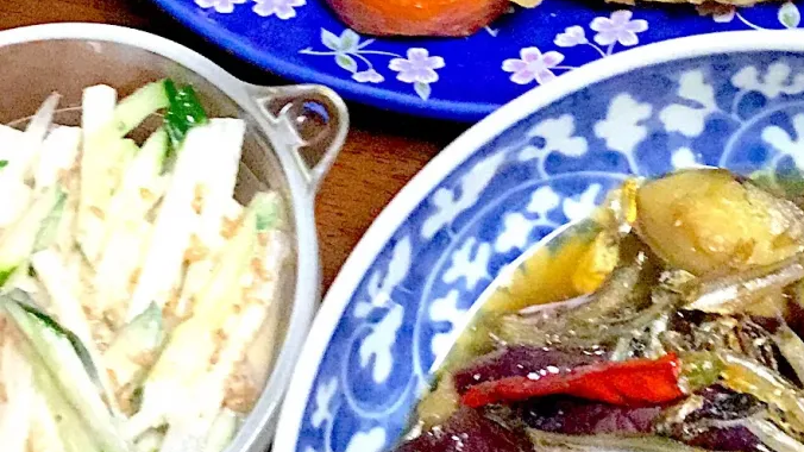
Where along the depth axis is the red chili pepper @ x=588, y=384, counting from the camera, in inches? 14.7 in
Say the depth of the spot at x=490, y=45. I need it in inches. 18.1 in
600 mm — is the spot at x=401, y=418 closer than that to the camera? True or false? True
